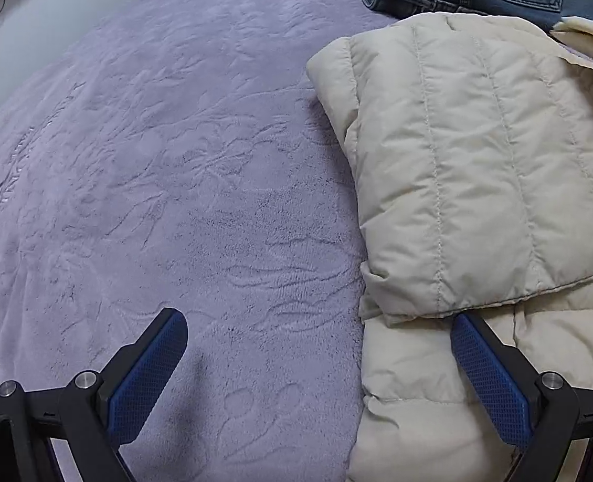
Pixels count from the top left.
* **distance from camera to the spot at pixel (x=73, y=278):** 0.16 m
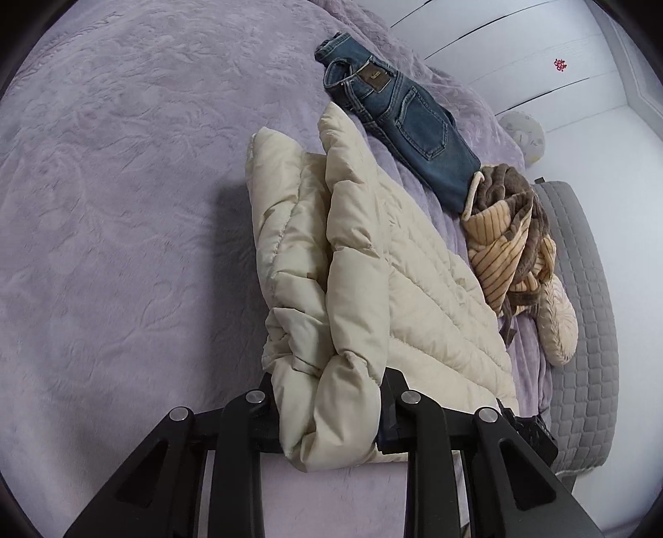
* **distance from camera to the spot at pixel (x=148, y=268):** 0.13 m
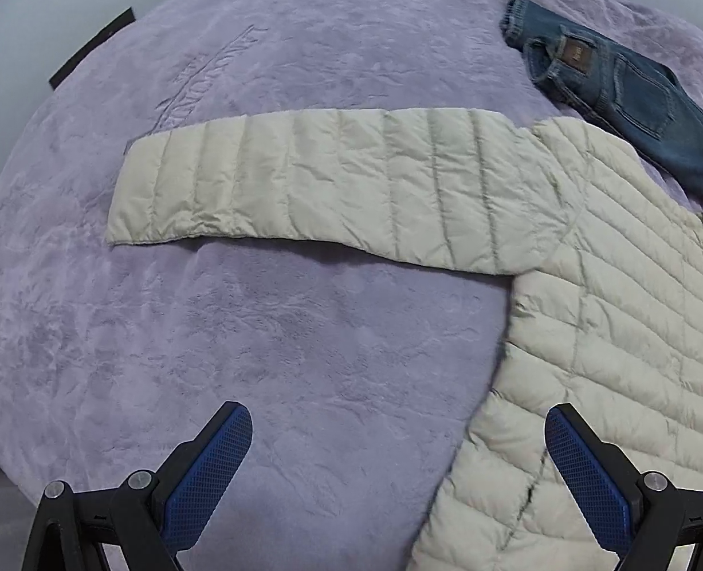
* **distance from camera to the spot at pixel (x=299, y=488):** 0.21 m
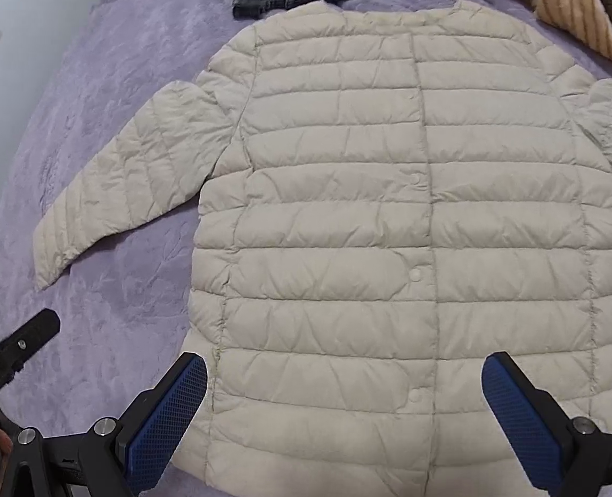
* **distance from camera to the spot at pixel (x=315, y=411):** 0.22 m
